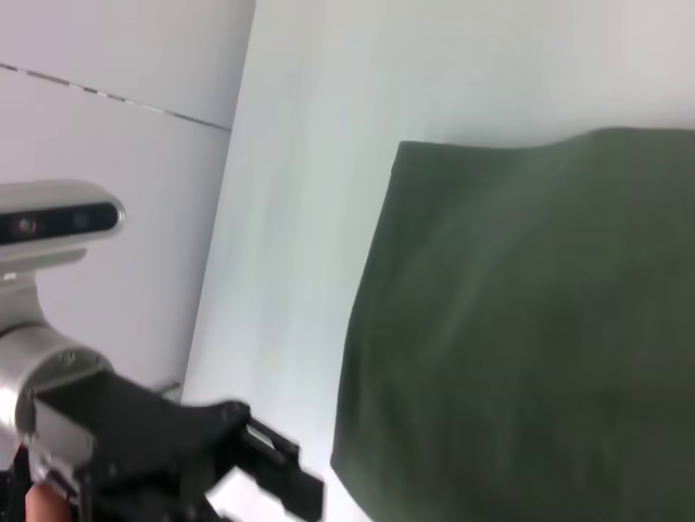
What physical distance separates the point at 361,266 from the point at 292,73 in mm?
291

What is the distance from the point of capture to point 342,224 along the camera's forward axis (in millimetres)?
527

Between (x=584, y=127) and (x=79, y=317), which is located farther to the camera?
(x=79, y=317)

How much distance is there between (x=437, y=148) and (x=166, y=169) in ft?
1.914

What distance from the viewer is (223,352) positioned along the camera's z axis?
28.60 inches

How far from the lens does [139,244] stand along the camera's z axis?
0.888 meters

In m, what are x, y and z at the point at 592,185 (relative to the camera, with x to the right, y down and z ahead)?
(0.103, -0.034, 0.285)

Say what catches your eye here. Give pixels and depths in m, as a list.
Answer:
- shirt (543, 327): 0.286 m

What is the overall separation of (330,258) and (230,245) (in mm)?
270

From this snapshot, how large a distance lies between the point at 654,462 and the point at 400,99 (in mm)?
319

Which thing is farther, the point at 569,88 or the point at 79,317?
the point at 79,317

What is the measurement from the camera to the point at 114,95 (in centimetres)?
84.5

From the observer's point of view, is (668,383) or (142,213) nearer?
(668,383)

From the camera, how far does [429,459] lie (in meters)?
0.335

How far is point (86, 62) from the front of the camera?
32.43 inches

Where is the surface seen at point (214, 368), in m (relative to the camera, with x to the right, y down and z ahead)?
(-0.157, 0.117, 0.744)

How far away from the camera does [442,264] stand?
35.5 cm

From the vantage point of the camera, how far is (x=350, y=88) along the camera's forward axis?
1.837 ft
